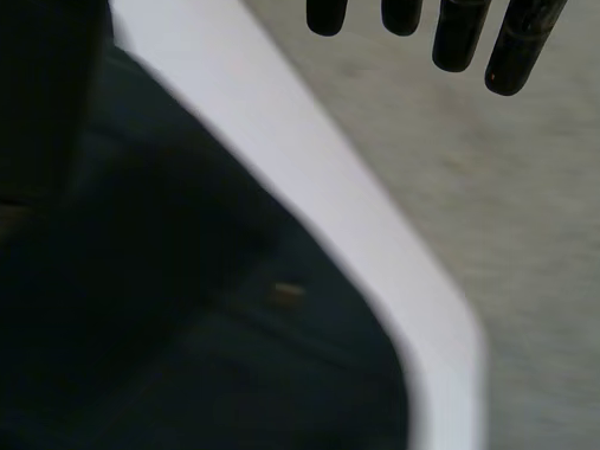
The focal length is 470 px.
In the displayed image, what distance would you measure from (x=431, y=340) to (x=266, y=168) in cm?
29.0

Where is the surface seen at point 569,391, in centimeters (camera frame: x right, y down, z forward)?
(42.1, 25.9, 72.8)

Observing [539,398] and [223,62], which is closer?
[223,62]

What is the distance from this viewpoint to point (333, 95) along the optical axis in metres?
0.692

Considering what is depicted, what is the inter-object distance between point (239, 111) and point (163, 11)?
0.443ft

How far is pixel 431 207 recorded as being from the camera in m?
0.700

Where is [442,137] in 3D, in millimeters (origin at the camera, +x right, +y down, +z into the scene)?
(203, -124, 657)

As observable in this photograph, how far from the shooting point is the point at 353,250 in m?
0.537

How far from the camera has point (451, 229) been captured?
70.2cm

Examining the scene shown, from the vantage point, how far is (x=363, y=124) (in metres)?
0.691

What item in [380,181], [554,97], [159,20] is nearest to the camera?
[159,20]

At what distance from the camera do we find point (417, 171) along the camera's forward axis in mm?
688

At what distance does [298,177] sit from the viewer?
53.0cm

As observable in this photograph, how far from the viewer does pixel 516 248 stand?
0.676 metres

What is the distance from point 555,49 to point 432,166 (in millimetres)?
217

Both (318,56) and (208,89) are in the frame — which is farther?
(318,56)

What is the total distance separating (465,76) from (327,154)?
21.6cm
